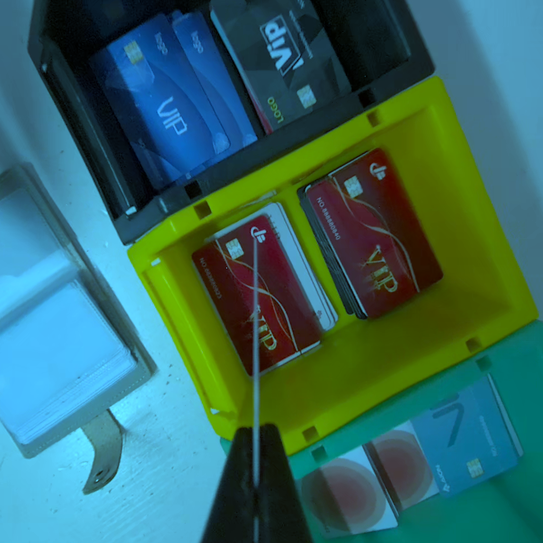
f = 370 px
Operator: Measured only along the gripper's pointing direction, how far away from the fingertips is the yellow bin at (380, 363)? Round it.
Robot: 8 cm
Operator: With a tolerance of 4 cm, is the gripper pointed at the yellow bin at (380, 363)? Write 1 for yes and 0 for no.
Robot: 0
